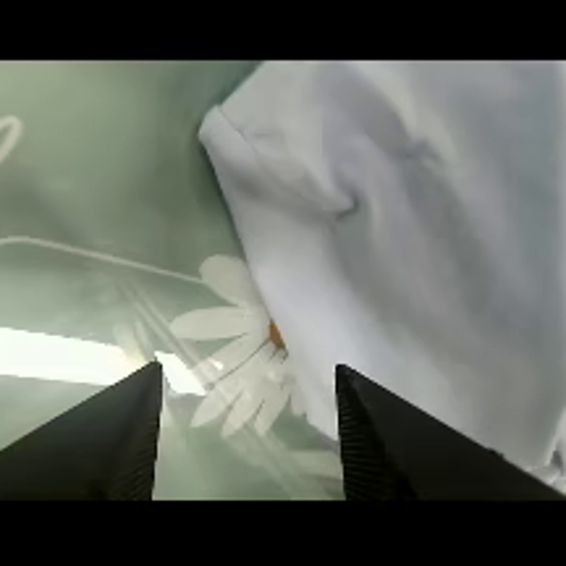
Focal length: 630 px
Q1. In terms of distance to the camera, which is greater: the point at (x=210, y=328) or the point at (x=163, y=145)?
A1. point at (x=210, y=328)

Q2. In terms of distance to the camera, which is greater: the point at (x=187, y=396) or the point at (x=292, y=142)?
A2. point at (x=187, y=396)

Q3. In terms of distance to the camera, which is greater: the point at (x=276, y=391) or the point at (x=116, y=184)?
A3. point at (x=276, y=391)

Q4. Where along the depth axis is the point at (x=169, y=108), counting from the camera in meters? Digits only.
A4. 0.164

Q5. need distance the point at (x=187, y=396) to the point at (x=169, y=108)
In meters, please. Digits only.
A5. 0.106

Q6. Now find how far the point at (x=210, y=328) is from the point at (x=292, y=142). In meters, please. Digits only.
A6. 0.068

